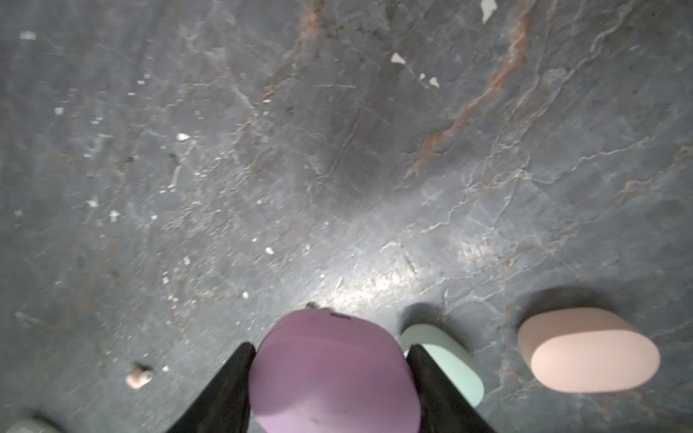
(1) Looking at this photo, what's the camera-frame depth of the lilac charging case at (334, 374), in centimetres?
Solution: 7.6 cm.
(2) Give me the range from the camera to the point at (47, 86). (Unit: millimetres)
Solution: 202 mm.
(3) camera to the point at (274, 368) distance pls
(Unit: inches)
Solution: 3.0 in.
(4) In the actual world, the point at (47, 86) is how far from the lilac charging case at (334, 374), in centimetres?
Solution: 30.8 cm.
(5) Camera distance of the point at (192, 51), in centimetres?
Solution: 16.6 cm.
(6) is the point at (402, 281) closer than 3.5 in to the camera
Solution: No.
